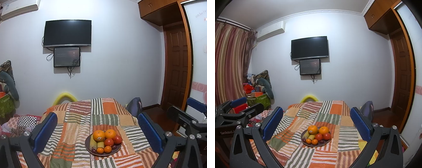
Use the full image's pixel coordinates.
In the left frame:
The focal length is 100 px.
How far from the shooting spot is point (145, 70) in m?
1.874

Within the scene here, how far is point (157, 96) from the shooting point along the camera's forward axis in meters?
2.157

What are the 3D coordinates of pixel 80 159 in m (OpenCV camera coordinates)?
(-0.100, 0.346, 0.340)

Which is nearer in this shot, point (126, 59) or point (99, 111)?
point (99, 111)

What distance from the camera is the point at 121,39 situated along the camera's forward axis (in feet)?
5.185

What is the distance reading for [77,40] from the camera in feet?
4.271

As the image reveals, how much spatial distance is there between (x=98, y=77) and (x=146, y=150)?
1321mm

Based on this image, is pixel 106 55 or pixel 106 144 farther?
pixel 106 55

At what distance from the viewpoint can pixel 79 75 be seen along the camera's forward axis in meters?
1.482

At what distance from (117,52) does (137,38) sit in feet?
1.864

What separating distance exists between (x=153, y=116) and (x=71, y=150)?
1930mm

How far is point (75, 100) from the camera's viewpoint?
58.86 inches

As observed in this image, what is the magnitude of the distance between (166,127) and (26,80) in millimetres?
2595

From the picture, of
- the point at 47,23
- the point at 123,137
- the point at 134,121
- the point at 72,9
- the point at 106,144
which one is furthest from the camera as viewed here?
the point at 72,9

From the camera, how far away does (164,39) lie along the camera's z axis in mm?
1824

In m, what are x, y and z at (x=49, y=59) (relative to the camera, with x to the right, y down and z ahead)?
(-0.804, -0.379, 1.287)

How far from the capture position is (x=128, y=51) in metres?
1.669
